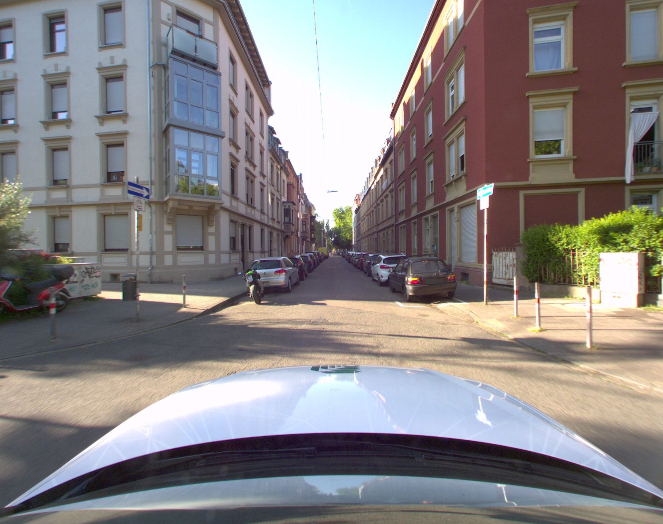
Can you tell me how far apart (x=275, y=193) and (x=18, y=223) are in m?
23.3

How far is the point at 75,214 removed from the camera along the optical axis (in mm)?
14714

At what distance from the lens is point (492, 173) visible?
37.6ft

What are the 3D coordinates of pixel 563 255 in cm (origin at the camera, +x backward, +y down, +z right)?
(-907, -21, 705)

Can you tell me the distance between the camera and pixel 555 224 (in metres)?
11.2

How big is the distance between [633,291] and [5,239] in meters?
16.4

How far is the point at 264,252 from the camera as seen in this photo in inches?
1028

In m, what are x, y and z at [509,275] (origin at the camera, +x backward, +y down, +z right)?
(-10.84, 0.48, 6.43)

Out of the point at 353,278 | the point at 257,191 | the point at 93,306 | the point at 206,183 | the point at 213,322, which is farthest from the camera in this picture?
the point at 257,191

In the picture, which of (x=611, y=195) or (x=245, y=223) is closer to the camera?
(x=611, y=195)

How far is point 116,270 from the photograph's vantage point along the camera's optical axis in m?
14.4

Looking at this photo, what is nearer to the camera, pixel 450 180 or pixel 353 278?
pixel 450 180

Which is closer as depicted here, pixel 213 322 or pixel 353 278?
pixel 213 322

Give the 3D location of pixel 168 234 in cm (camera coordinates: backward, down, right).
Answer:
(-1427, -132, -785)

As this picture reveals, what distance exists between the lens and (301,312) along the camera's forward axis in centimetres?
786

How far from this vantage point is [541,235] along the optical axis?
9529 mm

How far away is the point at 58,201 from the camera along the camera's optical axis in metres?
14.8

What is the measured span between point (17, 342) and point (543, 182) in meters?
15.3

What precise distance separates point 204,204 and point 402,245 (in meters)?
17.5

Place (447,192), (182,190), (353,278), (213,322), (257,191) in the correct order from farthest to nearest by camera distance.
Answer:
(257,191) → (353,278) → (447,192) → (182,190) → (213,322)

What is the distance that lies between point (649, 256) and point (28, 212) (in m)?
16.3

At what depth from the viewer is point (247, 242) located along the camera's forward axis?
21.0 metres

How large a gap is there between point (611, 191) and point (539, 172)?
8.18 ft
